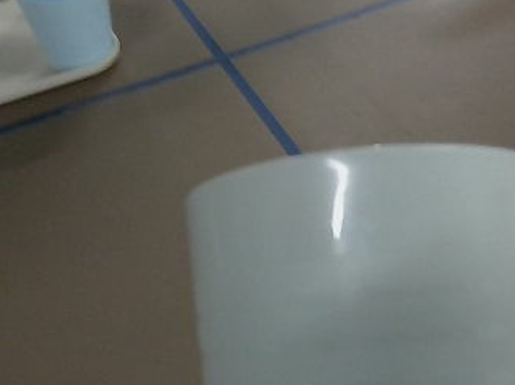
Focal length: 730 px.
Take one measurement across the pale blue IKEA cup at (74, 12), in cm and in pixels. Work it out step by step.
True size ≈ 6.5 cm
Edge pixels: (27, 19), (107, 8)
Apparent size = √((107 − 27)² + (19 − 8)²) = 81 px
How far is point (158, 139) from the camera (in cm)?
57.8
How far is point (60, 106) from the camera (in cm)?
62.0
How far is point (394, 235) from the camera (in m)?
0.108
